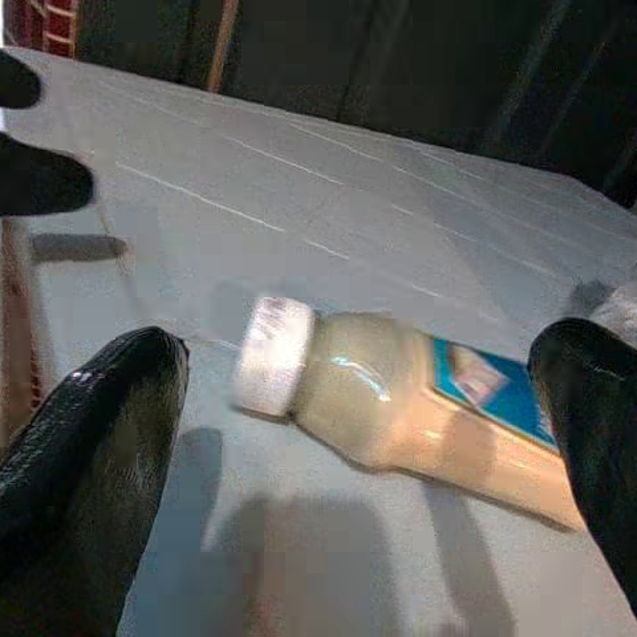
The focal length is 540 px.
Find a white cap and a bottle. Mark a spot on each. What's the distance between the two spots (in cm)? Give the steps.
White cap: pixel (279, 335), depth ~ 16.4 cm
Bottle: pixel (397, 397), depth ~ 16.0 cm
Offset in the image plane ~ 4.0 cm
Depth offset = 16.4 - 16.0 = 0.4 cm
Straight-line distance = sqrt(offset in the image plane**2 + depth offset**2) = sqrt(4.0**2 + 0.4**2) = 4.0 cm
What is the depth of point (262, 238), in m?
0.297
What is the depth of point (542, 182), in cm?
69.6
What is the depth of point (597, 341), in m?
0.087
